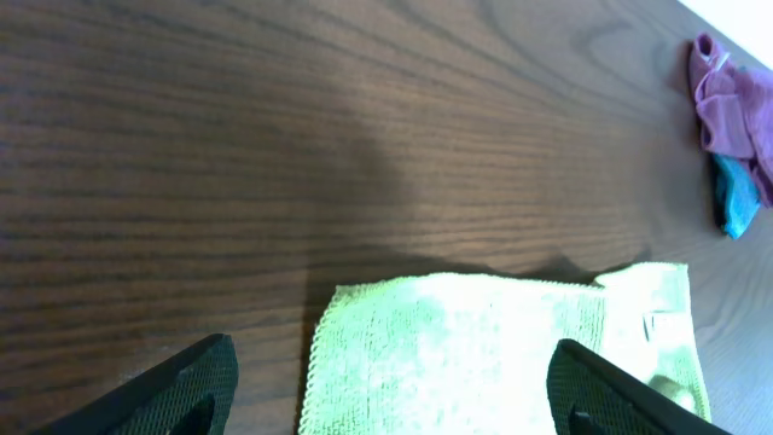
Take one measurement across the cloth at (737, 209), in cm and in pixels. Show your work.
Real size ≈ 8.0 cm
Edge pixels: (735, 160), (739, 236)
Size in the image = sqrt((739 - 735)^2 + (236 - 160)^2) = 76 px
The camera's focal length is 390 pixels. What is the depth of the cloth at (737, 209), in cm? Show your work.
Distance from the camera = focal length * real size / size in the image = 390 * 8.0 / 76 = 41.1 cm
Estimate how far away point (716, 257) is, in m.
0.389
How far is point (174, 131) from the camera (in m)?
0.120
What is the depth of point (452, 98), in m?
0.194
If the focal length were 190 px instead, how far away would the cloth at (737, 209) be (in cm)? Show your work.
Distance from the camera = focal length * real size / size in the image = 190 * 8.0 / 76 = 20.0 cm
